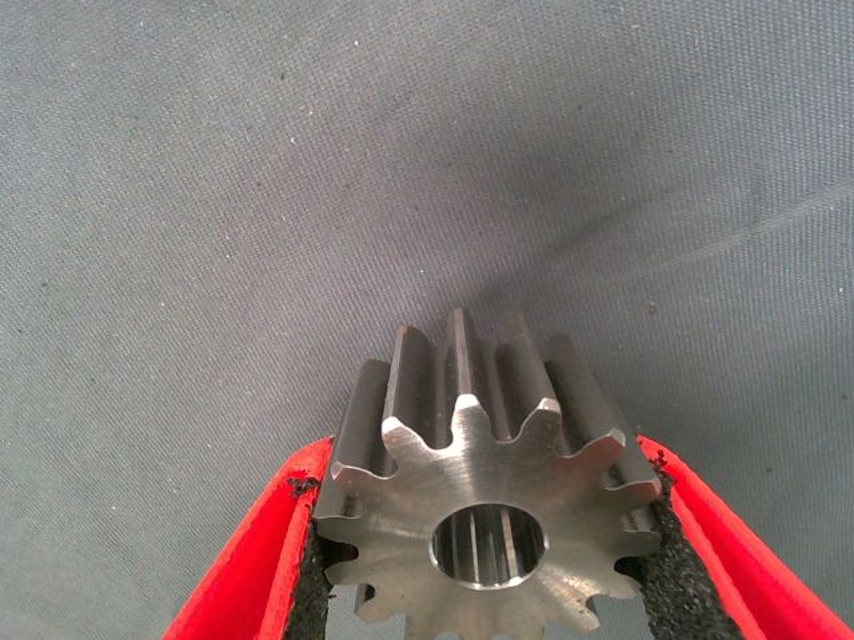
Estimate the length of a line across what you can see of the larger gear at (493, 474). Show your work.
Actual span ≈ 4.4 cm
Opposite edges: (328, 474), (654, 474)
Span in the image = 654 - 328 = 326 px
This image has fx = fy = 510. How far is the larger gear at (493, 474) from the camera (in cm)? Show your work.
Distance = focal length · actual span / span in the image = 510 · 4.4 / 326 = 6.9 cm
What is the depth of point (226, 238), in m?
0.120
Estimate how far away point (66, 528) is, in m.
0.160
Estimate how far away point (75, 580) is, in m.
0.168
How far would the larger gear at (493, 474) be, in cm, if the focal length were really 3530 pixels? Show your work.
Distance = focal length · actual span / span in the image = 3530 · 4.4 / 326 = 47.6 cm
